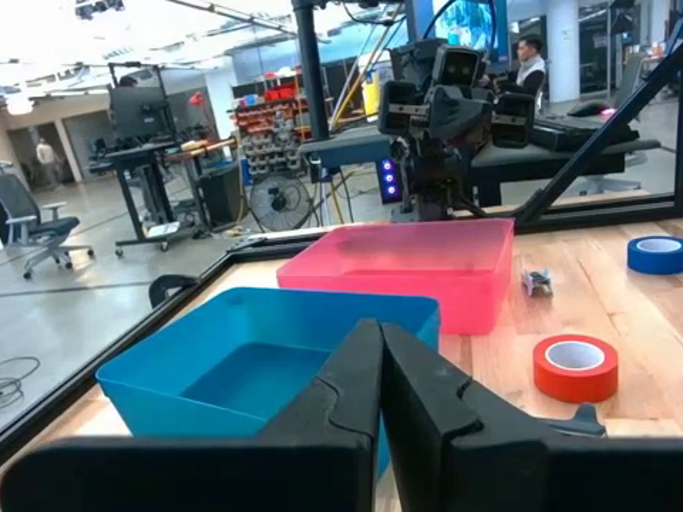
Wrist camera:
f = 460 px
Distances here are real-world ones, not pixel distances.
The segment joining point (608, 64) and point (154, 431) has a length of 429 centimeters.
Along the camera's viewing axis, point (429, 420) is 7 centimeters out.
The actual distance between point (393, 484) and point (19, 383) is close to 289 centimeters.
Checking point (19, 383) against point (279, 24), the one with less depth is point (19, 383).
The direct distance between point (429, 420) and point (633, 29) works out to 448 centimeters.
